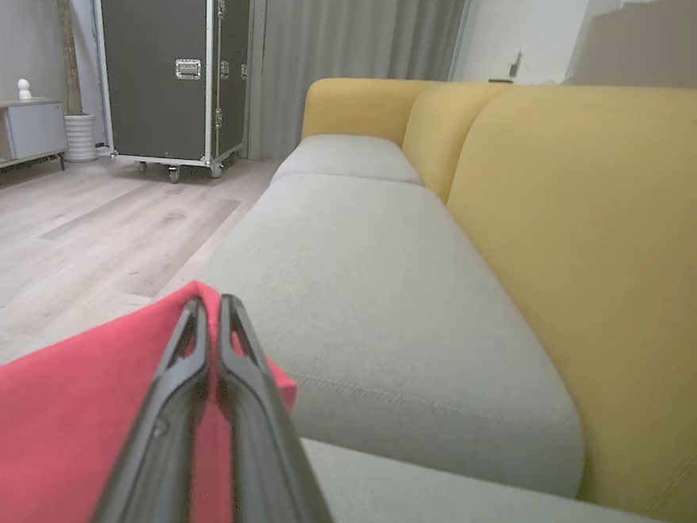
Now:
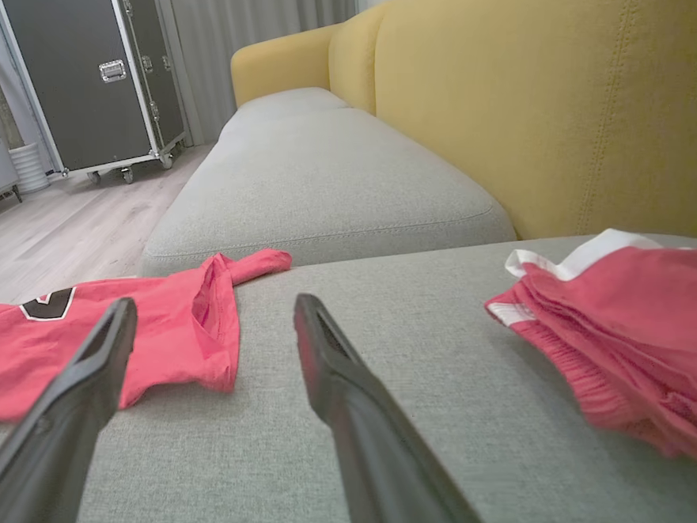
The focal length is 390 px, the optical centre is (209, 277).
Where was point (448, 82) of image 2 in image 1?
[550, 226]
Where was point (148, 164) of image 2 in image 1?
[197, 169]
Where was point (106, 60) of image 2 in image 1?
[185, 57]
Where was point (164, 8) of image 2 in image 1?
[257, 14]
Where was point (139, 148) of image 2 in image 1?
[193, 152]
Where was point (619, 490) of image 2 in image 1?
out of view
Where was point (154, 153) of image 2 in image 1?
[206, 160]
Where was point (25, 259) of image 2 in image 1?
[49, 239]
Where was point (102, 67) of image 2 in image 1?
[179, 63]
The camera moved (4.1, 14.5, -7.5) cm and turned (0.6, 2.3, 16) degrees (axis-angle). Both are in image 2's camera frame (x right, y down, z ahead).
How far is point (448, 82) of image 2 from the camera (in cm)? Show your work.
Match in image 1: (550, 226)
Lens distortion: too large to triangulate
Estimated depth: about 73.9 cm
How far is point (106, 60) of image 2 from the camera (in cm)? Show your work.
Match in image 1: (185, 57)
Lens distortion: small
With the camera's turn undone = (185, 57) rotated by (-0.6, -2.3, -16) degrees = (110, 78)
Shift in y = 78 - 60 = 18 px
Pixels from centre = 78 - 277 = -199 px
Depth = (focal length * move down - pixels from centre * move ahead) / shift = (390 * 14.5 - (-199) * (-7.5)) / 18 = (5655 - 1492.5) / 18 = 4162.5 / 18 = 231.2 cm
